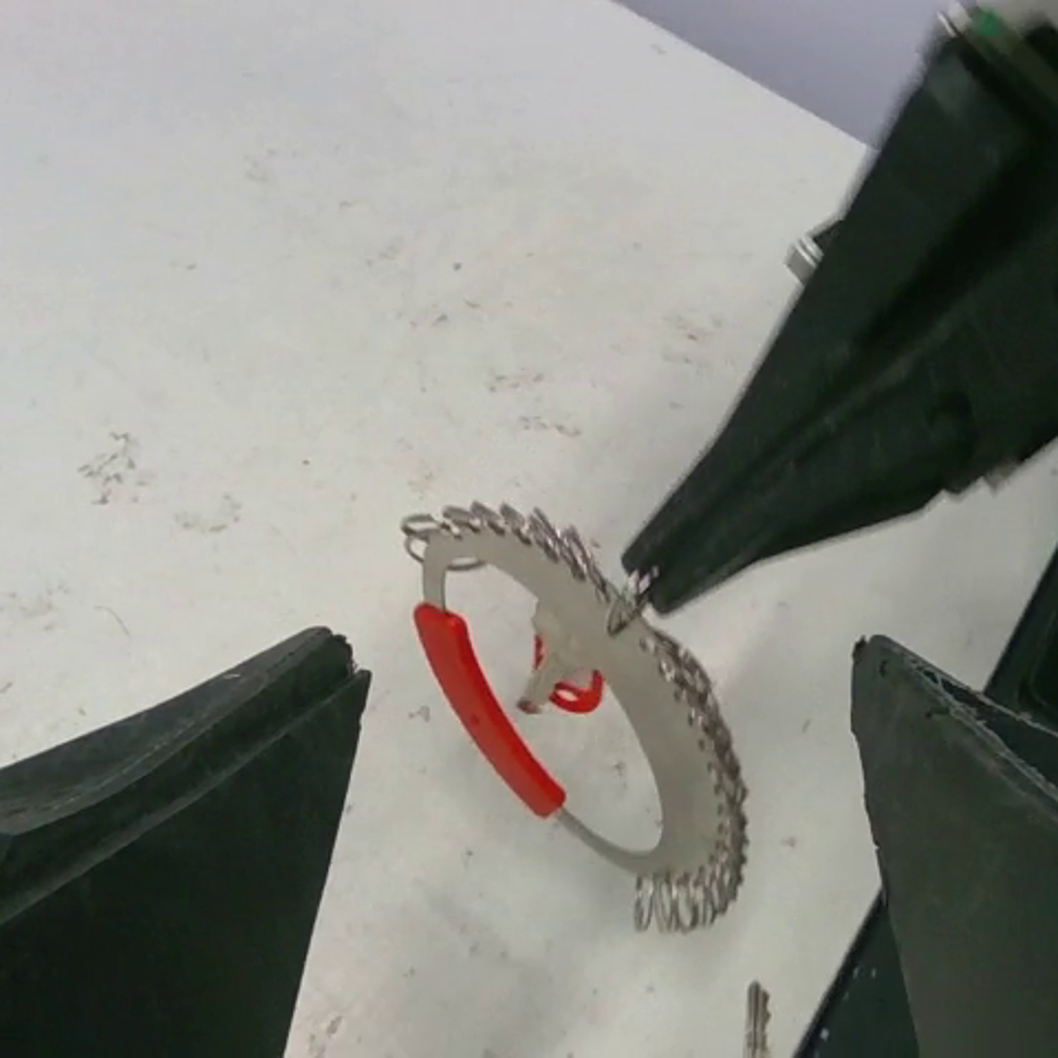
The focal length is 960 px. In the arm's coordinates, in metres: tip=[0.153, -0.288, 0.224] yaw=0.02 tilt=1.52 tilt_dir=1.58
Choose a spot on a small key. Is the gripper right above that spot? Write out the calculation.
Small key: at (757, 992)
Spot straight below the gripper: (475, 959)
Offset right in the image ~ 0.099 m
Offset up in the image ~ -0.005 m
Image right, in the arm's axes = (cos(yaw), sin(yaw)) = (cos(0.02), sin(0.02)) = (1.000, 0.020)
Image up, in the arm's axes = (-sin(yaw), cos(yaw)) = (-0.020, 1.000)
Move = offset right * image right + offset up * image up = 0.099 * (1.000, 0.020) + (-0.005) * (-0.020, 1.000) = (0.099, -0.003) m
Goal = tip + move = (0.153, -0.288) + (0.099, -0.003) = (0.252, -0.291) m
Length of the move = sqrt(0.099**2 + (-0.003)**2) = 0.099 m
Lined up (within 0.02 m)? 0.099 >= 0.02, so no
